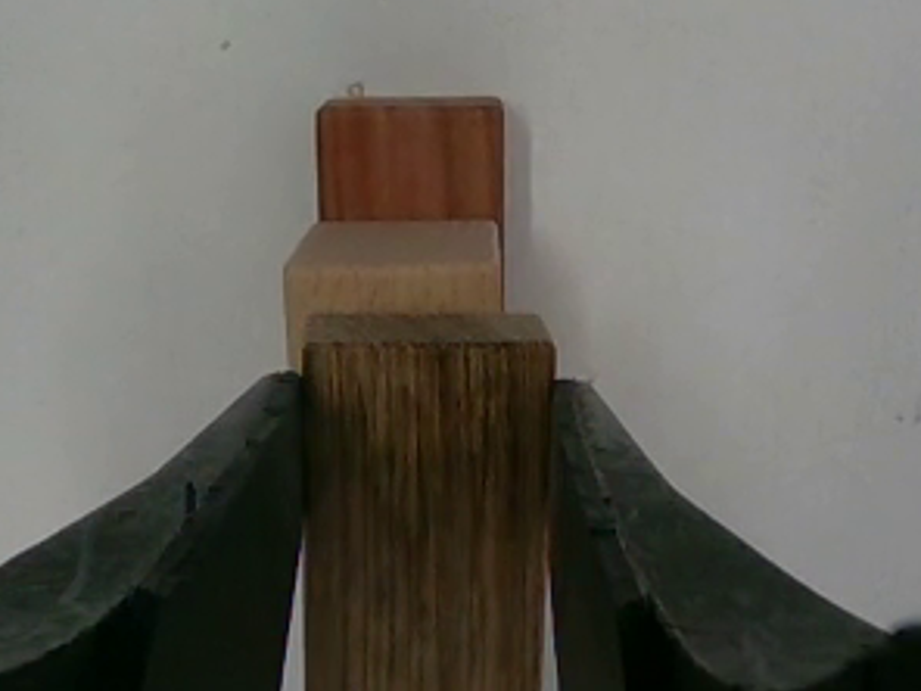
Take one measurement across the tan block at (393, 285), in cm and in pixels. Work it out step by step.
Actual size ≈ 2.9 cm
Endpoints: (285, 295), (502, 277)
Size in the image = sqrt((502 - 285)^2 + (295 - 277)^2) = 218 px
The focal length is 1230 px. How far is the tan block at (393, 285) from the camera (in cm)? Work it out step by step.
Depth = focal length * actual size / size in the image = 1230 * 2.9 / 218 = 16.4 cm
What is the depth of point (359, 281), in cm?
16.2
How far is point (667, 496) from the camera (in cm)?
10.4
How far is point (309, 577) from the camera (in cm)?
14.7
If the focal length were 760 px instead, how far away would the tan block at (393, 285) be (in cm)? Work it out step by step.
Depth = focal length * actual size / size in the image = 760 * 2.9 / 218 = 10.1 cm
